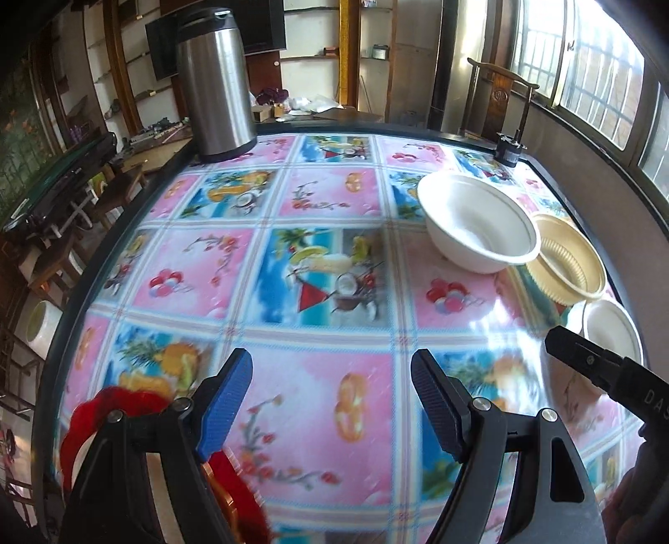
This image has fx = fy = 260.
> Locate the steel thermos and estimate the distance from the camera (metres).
x=215, y=82, 0.303 meters
